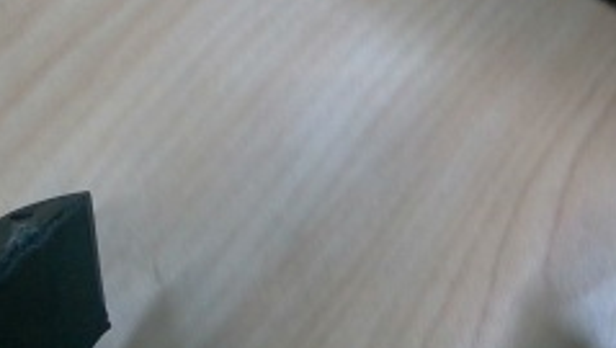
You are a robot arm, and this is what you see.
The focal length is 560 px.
Tell me the distance from the viewpoint to the spot at pixel [408, 140]. Answer in a sentence.
In this image, the depth of the spot at pixel [408, 140] is roughly 12.2 cm.
Could you estimate how far the spot at pixel [578, 238] is from the camera? Answer in a sentence.
In camera coordinates, the spot at pixel [578, 238] has a depth of 11.1 cm.
Tell which is farther away: the spot at pixel [246, 225] or the spot at pixel [601, 27]. Answer in a sentence.
Of the spot at pixel [246, 225] and the spot at pixel [601, 27], the one with the larger depth is the spot at pixel [601, 27].
Please tell me the depth of the spot at pixel [563, 259] as seen from the camera. Answer in a sentence.
In this image, the depth of the spot at pixel [563, 259] is roughly 10.9 cm.
What's the camera depth reading for the spot at pixel [516, 161]? Answer in a sentence.
The spot at pixel [516, 161] appears at a camera distance of 11.9 cm.
From the camera, how far is the spot at pixel [140, 184]? Answer in a sentence.
Looking through the camera, the spot at pixel [140, 184] is about 11.7 cm away.
So how far is the spot at pixel [578, 238] from the spot at pixel [140, 184]? Answer in a sentence.
distance from the spot at pixel [578, 238] to the spot at pixel [140, 184] is roughly 9.0 cm
